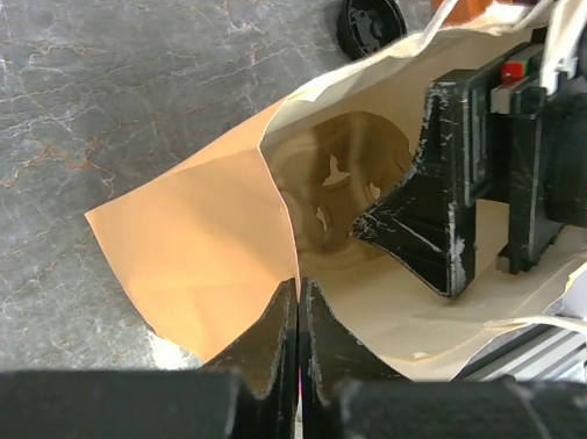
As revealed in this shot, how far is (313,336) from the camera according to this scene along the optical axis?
0.314 feet

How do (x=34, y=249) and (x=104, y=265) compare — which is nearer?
(x=34, y=249)

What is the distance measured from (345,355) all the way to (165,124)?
0.323m

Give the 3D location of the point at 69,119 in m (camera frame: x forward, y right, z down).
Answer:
(0.333, -0.162, -0.072)

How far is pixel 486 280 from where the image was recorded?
0.217m

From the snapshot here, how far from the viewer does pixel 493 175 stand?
19.2 centimetres

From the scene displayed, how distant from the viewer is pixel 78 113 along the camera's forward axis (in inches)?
13.25

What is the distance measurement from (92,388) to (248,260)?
0.148m

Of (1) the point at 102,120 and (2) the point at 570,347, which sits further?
(2) the point at 570,347

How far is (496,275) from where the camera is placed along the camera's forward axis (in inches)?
8.47

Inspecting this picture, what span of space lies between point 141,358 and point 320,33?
1.126ft

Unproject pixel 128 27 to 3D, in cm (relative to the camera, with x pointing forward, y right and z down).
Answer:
(35.9, -12.8, -14.9)

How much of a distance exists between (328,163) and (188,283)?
16.4cm

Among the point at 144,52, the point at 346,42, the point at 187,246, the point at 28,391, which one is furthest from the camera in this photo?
the point at 346,42

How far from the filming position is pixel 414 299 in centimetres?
24.0

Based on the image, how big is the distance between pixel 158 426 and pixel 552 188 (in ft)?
0.632

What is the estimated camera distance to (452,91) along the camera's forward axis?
16.6 cm

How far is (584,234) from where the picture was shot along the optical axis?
20.7 centimetres

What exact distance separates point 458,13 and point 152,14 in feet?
1.147

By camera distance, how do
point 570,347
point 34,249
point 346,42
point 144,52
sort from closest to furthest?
point 34,249 → point 144,52 → point 346,42 → point 570,347

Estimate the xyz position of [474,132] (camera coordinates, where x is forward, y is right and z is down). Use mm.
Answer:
(173, 69, -33)

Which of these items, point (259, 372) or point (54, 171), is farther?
point (54, 171)

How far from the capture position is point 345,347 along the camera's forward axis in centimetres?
8.9
